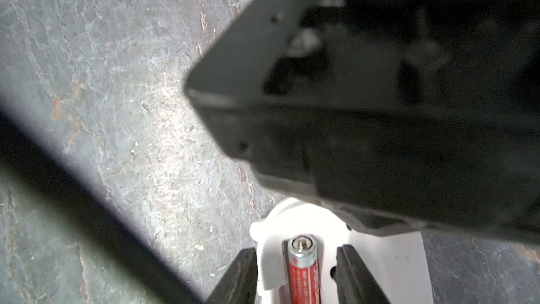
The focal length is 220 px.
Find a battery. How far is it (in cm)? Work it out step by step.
Pixel: (302, 245)
Opposite edges: (291, 288), (319, 286)
Size in the image = sqrt((319 - 291)**2 + (288 - 286)**2) = 28 px
Real size ~ 1.5 cm
Depth = focal length * real size / size in the image = 220 * 1.5 / 28 = 11.8 cm
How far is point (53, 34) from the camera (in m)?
0.15
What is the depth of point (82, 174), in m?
0.14
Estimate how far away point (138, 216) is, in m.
0.14
